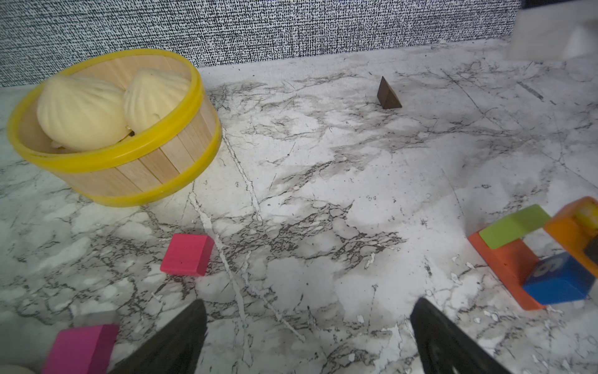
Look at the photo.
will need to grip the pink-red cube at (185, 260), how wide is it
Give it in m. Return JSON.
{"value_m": 0.034}
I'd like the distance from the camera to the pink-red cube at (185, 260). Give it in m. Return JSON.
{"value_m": 0.169}
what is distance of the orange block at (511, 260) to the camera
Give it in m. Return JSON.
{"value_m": 0.164}
